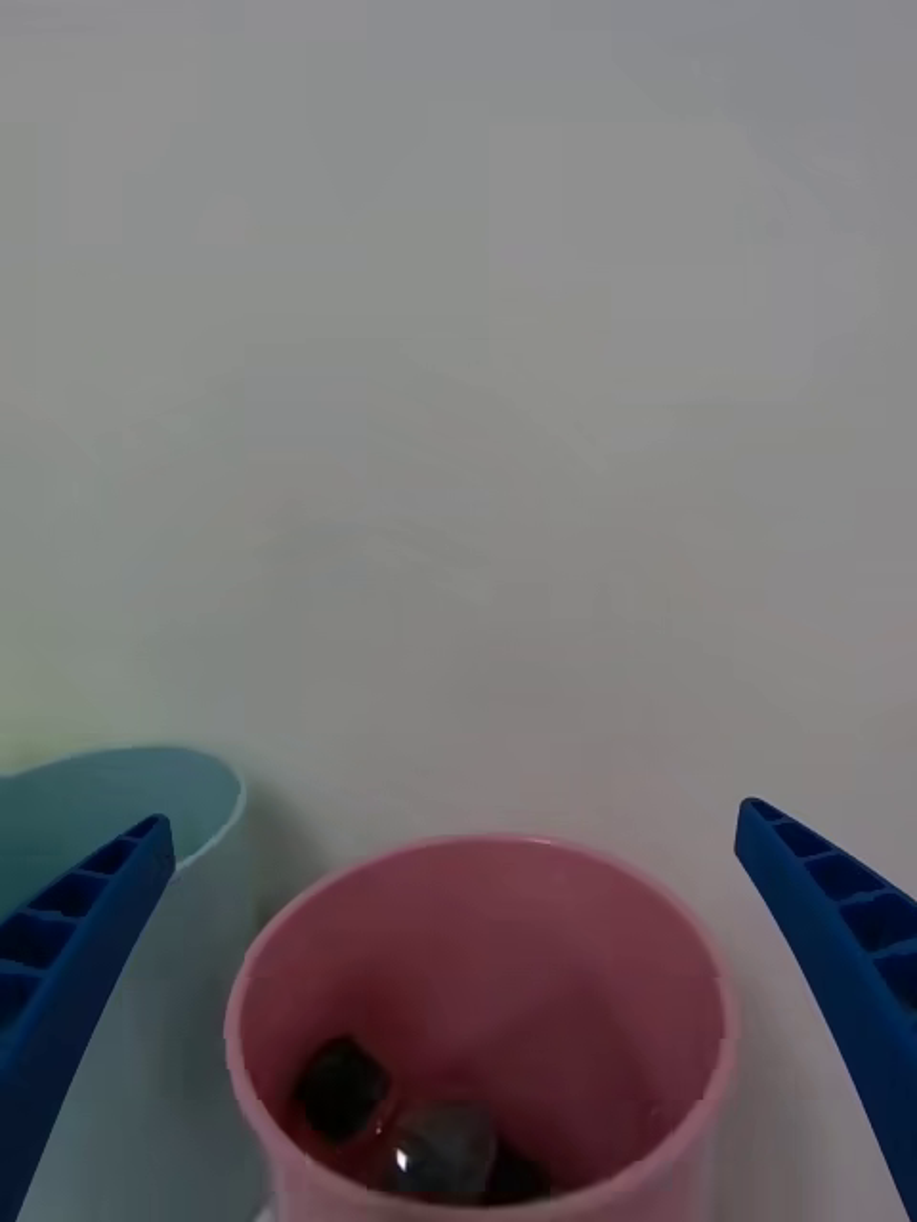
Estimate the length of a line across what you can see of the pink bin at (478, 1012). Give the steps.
Physical size ≈ 15.6 cm
Edge pixels: (226, 1029), (736, 1029)
Apparent size = 736 - 226 = 510 px
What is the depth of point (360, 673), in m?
0.380
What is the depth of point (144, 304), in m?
0.377
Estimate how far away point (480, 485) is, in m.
0.321
